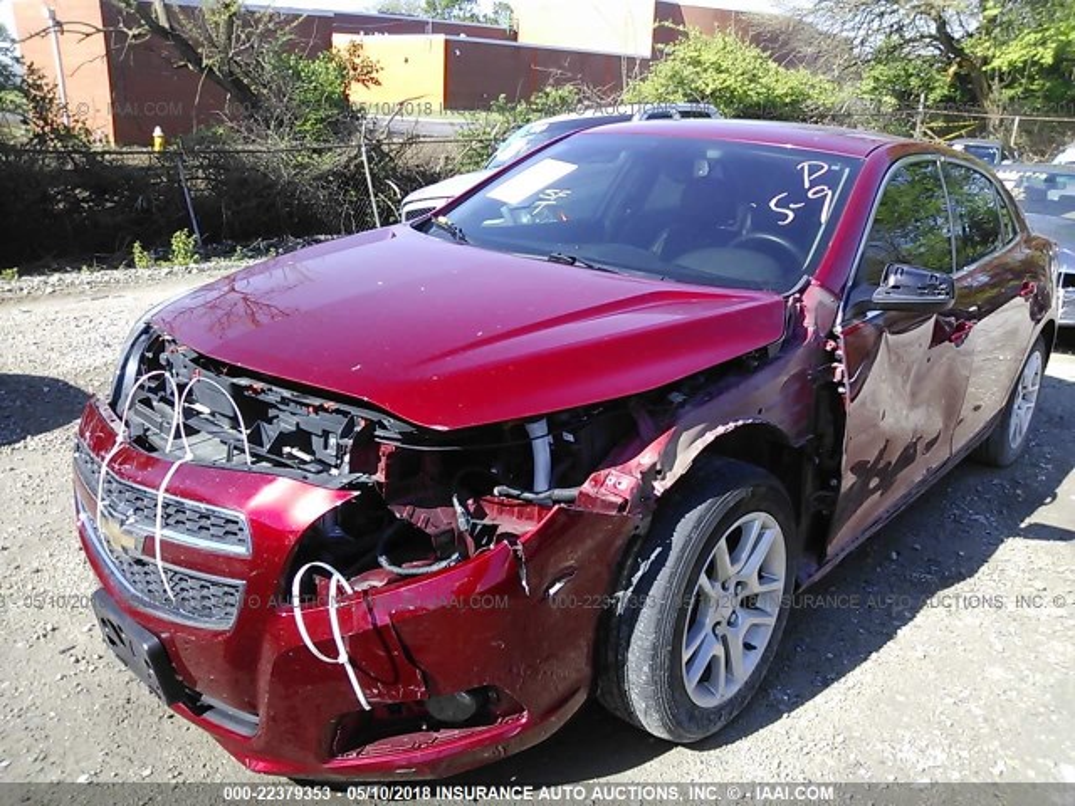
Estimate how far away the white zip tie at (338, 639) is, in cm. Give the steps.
Endpoints: (337, 570), (358, 703)
Real size: about 31.8 cm
Size in the image = sqrt((358 - 337)^2 + (703 - 570)^2) = 135 px
Focal length: about 940 px
Distance from the camera = focal length * real size / size in the image = 940 * 31.8 / 135 = 221.4 cm
